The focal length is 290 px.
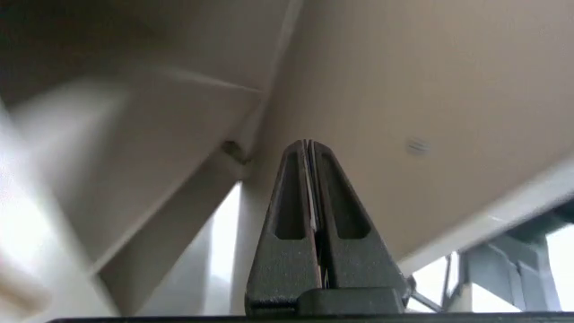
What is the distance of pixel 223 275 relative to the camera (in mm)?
695

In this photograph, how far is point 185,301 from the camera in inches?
25.52
